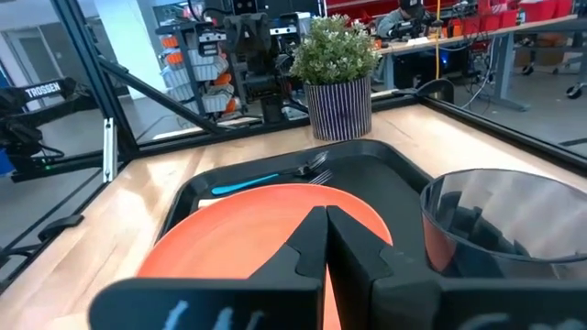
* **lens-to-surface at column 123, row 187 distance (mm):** 558
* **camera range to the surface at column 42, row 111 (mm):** 713
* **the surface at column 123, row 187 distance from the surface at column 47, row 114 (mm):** 377
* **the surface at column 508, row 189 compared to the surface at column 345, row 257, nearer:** surface at column 345, row 257
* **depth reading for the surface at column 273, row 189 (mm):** 386
